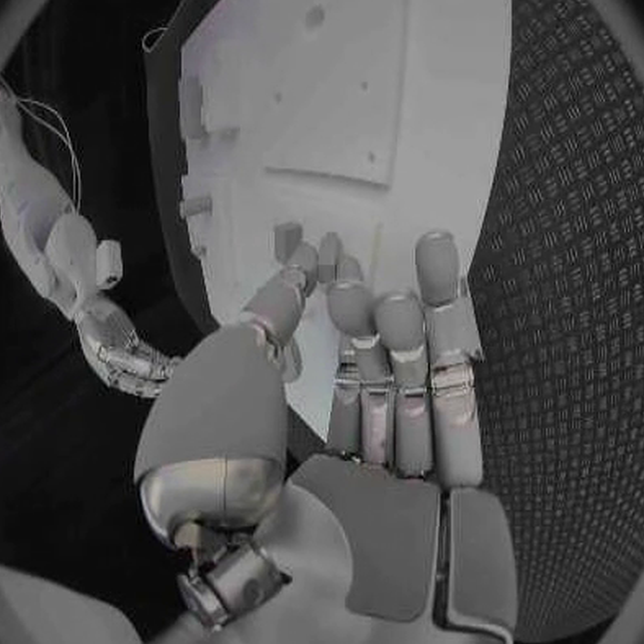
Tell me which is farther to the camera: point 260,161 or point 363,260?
point 260,161

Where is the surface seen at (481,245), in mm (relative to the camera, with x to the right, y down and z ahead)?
(82, -32, 94)

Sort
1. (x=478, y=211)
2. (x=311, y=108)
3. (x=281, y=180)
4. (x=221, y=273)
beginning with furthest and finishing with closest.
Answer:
(x=221, y=273) → (x=281, y=180) → (x=311, y=108) → (x=478, y=211)

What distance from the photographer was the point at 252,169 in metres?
0.179

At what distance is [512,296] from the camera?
9.0 centimetres

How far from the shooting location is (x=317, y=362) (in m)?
0.209

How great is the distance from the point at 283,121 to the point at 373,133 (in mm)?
73

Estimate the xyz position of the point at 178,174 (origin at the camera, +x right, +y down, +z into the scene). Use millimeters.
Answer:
(-263, -221, 324)

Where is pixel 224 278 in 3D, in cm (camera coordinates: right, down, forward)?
(-12.7, -4.6, 27.1)

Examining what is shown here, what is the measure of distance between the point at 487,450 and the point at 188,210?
12.92 inches

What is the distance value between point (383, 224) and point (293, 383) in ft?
0.613

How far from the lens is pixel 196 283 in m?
0.440

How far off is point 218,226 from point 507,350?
0.285 metres

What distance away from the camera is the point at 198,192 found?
24.8 cm

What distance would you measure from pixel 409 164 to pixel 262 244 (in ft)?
0.477

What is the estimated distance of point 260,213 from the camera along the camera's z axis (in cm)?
18.9

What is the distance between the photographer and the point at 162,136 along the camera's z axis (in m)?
0.339

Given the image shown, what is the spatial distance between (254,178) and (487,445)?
258 mm

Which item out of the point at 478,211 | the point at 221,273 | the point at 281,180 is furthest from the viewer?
the point at 221,273

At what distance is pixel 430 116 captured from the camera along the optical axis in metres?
0.085

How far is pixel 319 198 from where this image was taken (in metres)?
0.146

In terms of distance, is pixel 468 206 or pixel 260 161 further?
pixel 260 161
